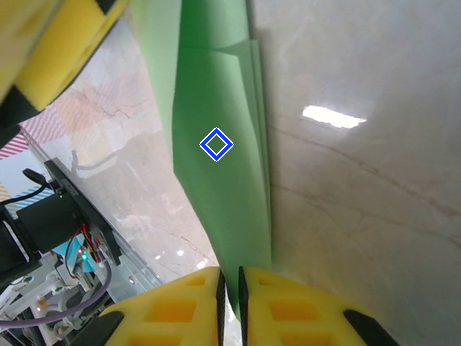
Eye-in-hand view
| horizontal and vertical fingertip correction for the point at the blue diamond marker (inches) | left: 0 and up: 2 |
